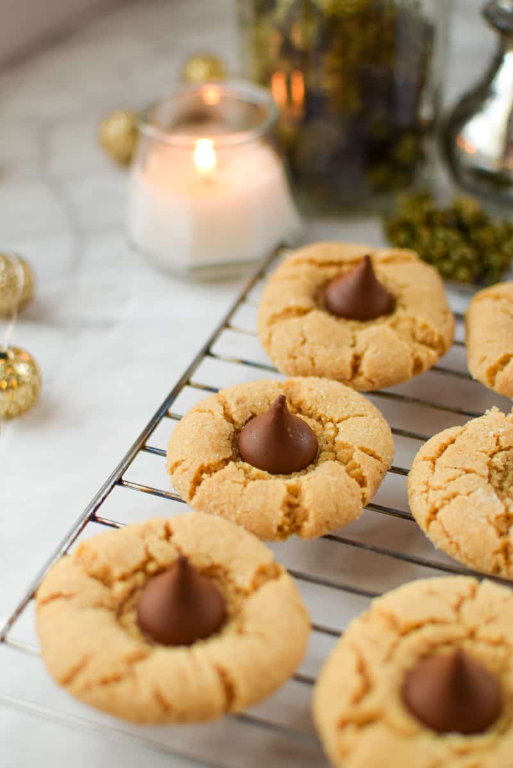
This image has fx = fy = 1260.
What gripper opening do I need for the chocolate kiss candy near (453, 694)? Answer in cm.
2.4cm

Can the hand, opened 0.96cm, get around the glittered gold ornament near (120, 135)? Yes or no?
no

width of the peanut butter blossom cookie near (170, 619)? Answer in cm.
6.9cm

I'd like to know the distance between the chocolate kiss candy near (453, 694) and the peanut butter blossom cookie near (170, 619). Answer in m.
0.072m

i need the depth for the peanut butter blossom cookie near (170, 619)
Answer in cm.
31.7cm

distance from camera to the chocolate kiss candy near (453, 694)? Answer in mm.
297mm

